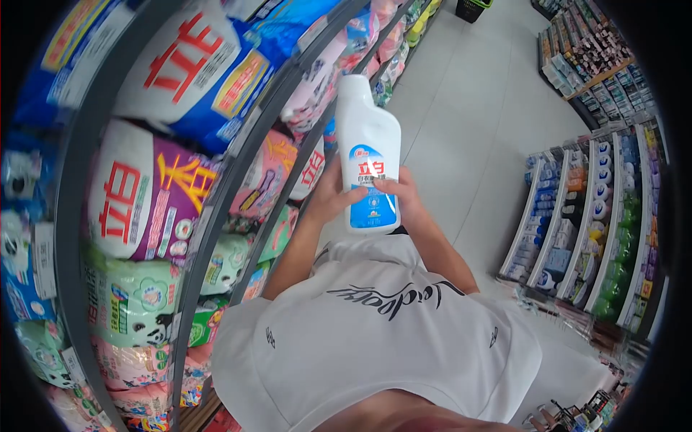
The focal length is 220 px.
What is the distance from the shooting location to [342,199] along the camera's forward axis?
321 millimetres

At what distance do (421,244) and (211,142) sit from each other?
0.425 m

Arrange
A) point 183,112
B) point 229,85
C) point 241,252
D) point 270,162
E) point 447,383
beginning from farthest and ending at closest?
point 241,252
point 270,162
point 229,85
point 183,112
point 447,383

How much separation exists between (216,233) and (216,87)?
0.963 feet

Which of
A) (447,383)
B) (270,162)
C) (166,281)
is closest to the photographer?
(447,383)

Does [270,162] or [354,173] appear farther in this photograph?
[270,162]

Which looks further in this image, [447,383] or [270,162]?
[270,162]

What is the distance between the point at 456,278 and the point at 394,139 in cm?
28.8

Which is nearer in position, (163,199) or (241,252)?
(163,199)

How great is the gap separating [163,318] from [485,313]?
597mm

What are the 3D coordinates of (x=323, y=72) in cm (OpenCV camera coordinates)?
(-3.4, -39.1, 48.3)

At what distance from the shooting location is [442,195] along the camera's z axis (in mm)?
1510

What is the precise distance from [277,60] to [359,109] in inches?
8.23

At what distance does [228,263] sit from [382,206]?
53.4cm

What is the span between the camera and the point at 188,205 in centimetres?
32.8

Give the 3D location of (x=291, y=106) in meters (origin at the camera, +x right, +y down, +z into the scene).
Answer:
(-0.105, -0.266, 0.453)

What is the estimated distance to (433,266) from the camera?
1.335 feet

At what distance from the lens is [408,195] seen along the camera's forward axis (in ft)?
1.019

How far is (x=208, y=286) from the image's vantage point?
0.629 m

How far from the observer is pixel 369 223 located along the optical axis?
1.139ft

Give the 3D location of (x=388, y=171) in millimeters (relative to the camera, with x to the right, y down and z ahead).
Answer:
(76, -74, 313)

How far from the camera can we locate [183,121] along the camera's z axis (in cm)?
25.9

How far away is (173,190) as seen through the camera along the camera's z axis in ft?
0.983
